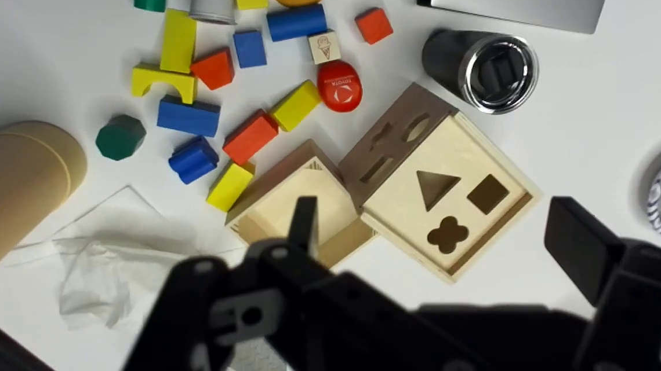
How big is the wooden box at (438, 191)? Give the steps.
Actual span ≈ 18.8 cm
Endpoints: (371, 128), (492, 242)
Span in pixels = √((492 − 371)² + (242 − 128)²) = 166 px
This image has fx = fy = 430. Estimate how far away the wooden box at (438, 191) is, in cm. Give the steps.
Depth = focal length × actual span ÷ span in pixels = 430 × 18.8 ÷ 166 = 48.7 cm
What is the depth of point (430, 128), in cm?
40.4
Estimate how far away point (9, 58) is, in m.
0.438
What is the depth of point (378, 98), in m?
0.517
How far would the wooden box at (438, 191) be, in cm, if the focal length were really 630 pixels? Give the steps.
Depth = focal length × actual span ÷ span in pixels = 630 × 18.8 ÷ 166 = 71.3 cm
